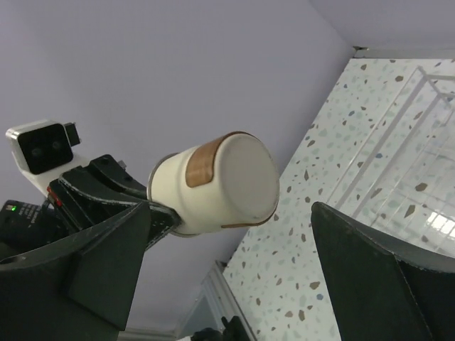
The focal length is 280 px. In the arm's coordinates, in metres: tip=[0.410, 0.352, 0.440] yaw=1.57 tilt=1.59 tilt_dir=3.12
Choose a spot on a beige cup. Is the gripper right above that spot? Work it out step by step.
Beige cup: at (220, 184)
Going straight down, the gripper lands: right of the picture
Gap right in the picture ≈ -0.015 m
Gap up in the picture ≈ 0.028 m
Picture right, in the arm's axes = (cos(yaw), sin(yaw)) = (cos(1.57), sin(1.57)) = (0.001, 1.000)
Picture up, in the arm's axes = (-sin(yaw), cos(yaw)) = (-1.000, 0.001)
Move = gap right × picture right + gap up × picture up = -0.015 × (0.001, 1.000) + 0.028 × (-1.000, 0.001) = (-0.028, -0.015) m
Goal = tip + move = (0.410, 0.352) + (-0.028, -0.015) = (0.382, 0.337) m
Length of the move = √((-0.028)² + (-0.015)²) = 0.032 m
Lined up (within 0.02 m)? 0.032 ≥ 0.02, so no
